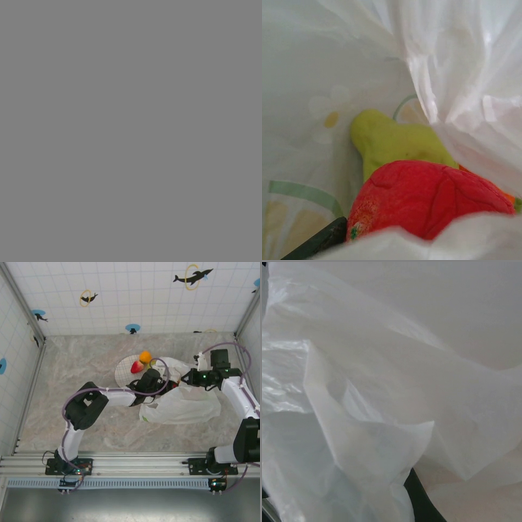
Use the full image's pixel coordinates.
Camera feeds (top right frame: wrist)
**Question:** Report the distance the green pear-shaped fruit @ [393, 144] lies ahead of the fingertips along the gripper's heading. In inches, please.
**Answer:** Still 2.4 in.

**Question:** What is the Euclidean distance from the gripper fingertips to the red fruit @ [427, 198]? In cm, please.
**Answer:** 2.1 cm away.

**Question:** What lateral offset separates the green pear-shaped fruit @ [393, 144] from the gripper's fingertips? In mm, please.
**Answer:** It comes to 22 mm left.

